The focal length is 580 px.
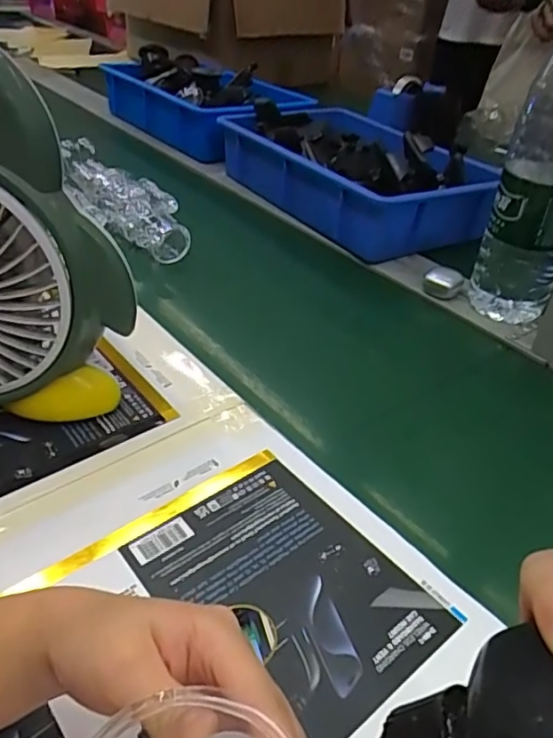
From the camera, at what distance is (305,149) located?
83.3cm

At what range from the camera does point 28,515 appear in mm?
417

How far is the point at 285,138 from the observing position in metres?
0.87

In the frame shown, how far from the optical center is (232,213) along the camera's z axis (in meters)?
0.80

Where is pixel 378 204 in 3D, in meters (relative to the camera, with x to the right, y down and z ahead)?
(0.119, -0.193, 0.686)

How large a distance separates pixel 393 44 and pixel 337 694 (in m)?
2.23

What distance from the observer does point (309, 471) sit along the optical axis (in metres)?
0.46

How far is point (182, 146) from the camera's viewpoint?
3.566 feet

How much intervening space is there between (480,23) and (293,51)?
0.57m

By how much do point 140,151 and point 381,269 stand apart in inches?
20.51

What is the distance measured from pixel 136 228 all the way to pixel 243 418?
358 millimetres

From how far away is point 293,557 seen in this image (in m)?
0.40

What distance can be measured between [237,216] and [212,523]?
489mm

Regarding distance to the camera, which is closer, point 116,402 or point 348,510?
point 348,510

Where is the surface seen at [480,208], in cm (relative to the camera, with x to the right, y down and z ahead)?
(27.6, -21.7, 79.2)

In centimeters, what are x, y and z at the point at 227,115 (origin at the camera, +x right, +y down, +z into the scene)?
(-8.1, -41.8, 96.5)

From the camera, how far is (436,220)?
2.535 ft

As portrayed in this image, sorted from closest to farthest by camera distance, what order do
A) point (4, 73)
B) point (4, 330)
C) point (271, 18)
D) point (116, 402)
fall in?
point (4, 73), point (4, 330), point (116, 402), point (271, 18)

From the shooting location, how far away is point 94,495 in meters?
0.43

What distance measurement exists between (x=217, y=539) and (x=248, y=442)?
0.315 ft

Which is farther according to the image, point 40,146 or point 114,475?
point 114,475

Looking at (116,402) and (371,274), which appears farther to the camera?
(371,274)

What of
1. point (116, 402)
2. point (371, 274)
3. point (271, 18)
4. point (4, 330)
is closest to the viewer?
point (4, 330)
